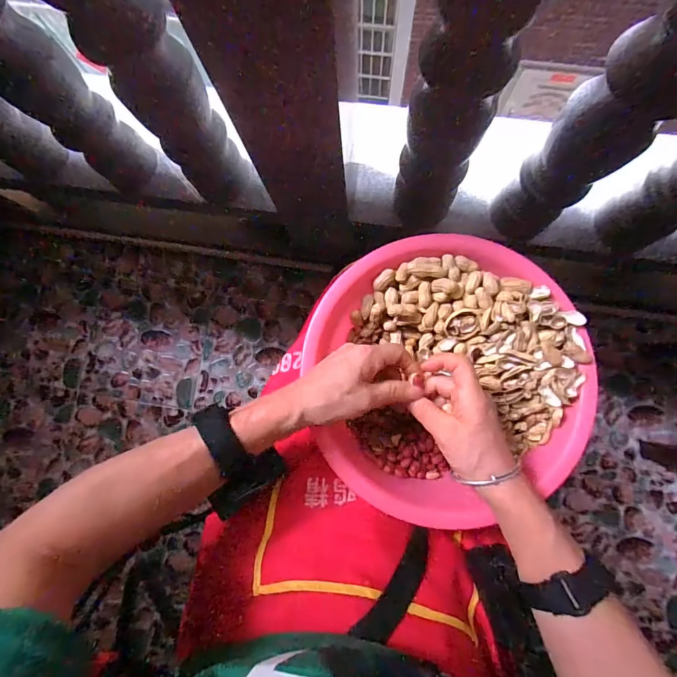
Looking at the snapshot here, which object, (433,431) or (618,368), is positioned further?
(618,368)

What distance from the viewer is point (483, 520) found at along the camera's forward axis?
335 mm

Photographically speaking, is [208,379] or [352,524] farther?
[208,379]

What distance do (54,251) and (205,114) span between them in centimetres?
65.9

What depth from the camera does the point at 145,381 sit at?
3.228ft

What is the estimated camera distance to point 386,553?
1.058ft

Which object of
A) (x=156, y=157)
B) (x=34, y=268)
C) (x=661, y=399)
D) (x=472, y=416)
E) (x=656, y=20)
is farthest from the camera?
(x=34, y=268)

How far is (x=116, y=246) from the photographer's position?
3.336 feet

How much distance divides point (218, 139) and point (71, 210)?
544mm

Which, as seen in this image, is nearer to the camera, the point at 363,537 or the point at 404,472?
the point at 363,537

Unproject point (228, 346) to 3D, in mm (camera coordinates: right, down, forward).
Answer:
(-277, 21, 980)

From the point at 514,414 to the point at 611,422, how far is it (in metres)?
0.74

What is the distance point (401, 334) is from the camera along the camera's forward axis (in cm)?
41.9

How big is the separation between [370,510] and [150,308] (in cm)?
86.7

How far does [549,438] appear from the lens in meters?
0.36

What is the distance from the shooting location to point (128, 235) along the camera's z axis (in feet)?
3.29

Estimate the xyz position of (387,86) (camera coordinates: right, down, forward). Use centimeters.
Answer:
(8.7, -45.0, 69.3)

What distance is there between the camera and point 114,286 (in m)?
1.02

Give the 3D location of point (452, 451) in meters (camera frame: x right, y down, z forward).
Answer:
(0.094, 0.094, 0.322)

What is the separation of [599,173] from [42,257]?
3.996 ft

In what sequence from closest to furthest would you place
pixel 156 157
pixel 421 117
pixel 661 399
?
pixel 421 117, pixel 156 157, pixel 661 399

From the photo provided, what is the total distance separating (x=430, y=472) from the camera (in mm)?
398

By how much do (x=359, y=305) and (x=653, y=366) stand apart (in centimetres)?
89.1
